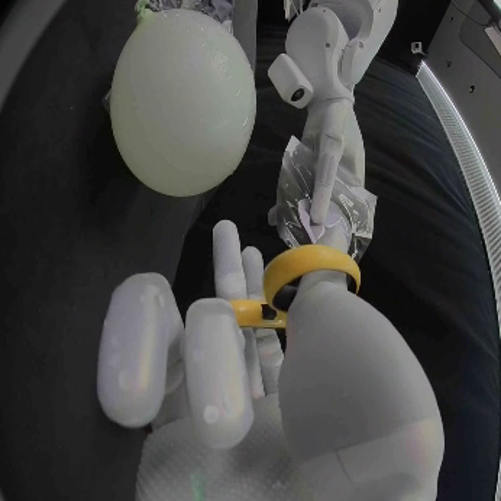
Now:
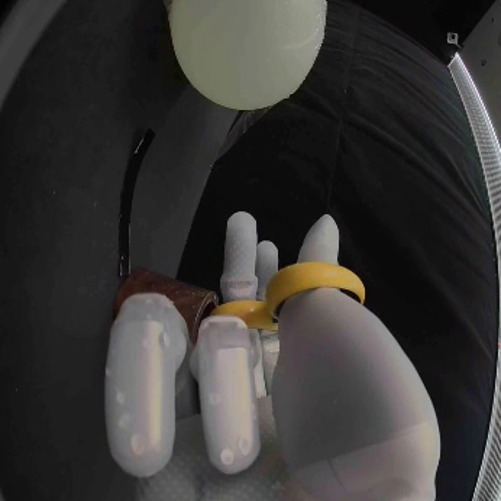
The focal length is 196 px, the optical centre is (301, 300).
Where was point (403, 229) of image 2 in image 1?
[386, 252]
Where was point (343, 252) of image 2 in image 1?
hidden
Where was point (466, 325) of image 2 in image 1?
[464, 330]
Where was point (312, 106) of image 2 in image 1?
[280, 146]
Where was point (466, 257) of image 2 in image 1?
[455, 262]
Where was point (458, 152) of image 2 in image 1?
[434, 159]
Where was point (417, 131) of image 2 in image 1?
[391, 148]
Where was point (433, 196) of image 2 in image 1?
[414, 210]
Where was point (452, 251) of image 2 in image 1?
[439, 260]
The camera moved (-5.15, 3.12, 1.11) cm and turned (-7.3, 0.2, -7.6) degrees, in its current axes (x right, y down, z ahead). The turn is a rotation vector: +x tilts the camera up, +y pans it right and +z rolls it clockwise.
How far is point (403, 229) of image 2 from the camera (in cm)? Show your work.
Match in image 1: (386, 252)
Lens distortion: too large to triangulate
Depth ~ 81.1 cm
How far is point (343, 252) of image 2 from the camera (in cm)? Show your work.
Match in image 1: hidden, so can't triangulate
Depth ~ 73.0 cm
